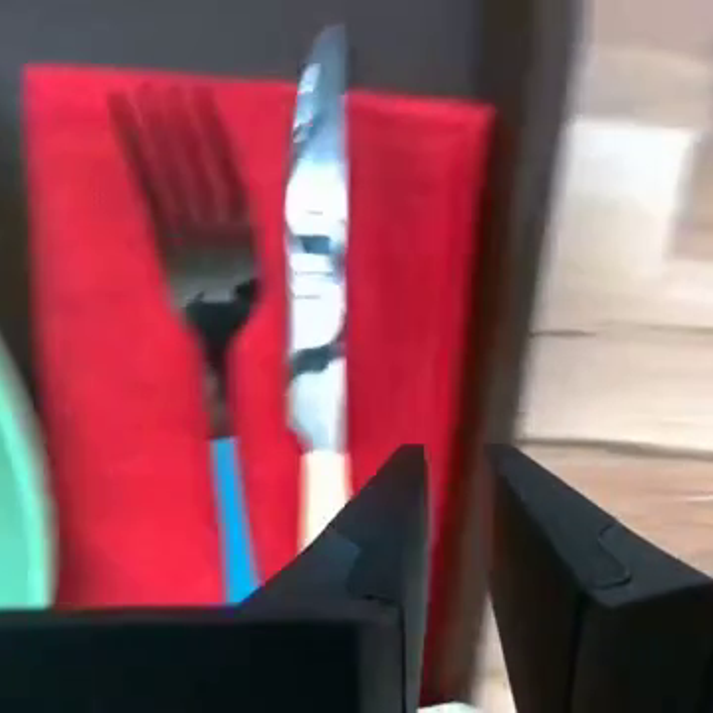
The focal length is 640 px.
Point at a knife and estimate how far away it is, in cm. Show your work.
Pixel: (317, 195)
Opposite edges: (290, 287), (345, 286)
Apparent size = √((345 − 290)² + (287 − 286)²) = 55 px
Physical size ≈ 1.5 cm
Depth = focal length × physical size / apparent size = 640 × 1.5 / 55 = 17.5 cm
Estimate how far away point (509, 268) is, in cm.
16.4
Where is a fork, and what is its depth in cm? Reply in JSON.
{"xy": [167, 119], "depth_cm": 16.3}
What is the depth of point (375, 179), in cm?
16.4
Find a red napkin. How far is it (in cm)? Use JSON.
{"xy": [119, 355], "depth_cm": 18.6}
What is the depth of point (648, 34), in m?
0.155
